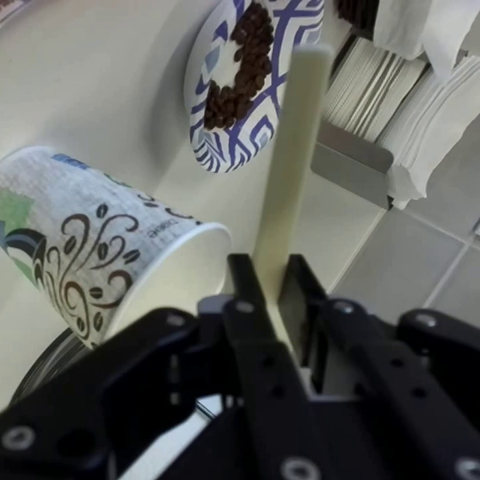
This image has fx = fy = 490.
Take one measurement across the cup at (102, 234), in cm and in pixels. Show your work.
Actual size ≈ 7.0 cm
Edges: (64, 320), (125, 184)
Apparent size = √((125 - 64)² + (320 - 184)²) = 149 px
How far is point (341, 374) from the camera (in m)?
0.108
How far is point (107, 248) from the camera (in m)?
0.204
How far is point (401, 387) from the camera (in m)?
0.089
